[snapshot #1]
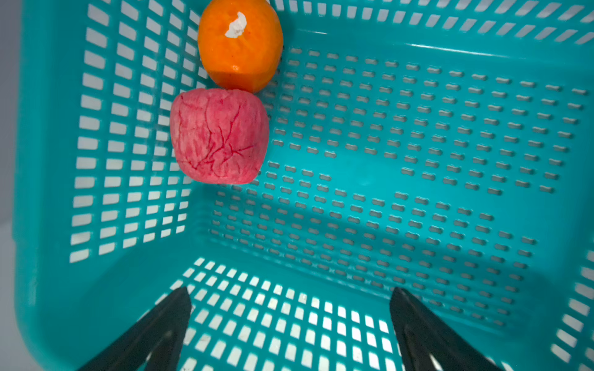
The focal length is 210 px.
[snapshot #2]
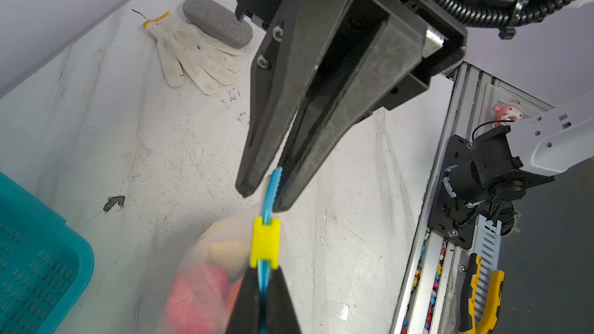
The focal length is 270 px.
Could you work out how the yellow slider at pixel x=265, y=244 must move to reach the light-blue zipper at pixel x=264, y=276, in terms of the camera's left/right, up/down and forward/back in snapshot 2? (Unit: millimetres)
0 mm to the left, 10 mm down, 1 mm forward
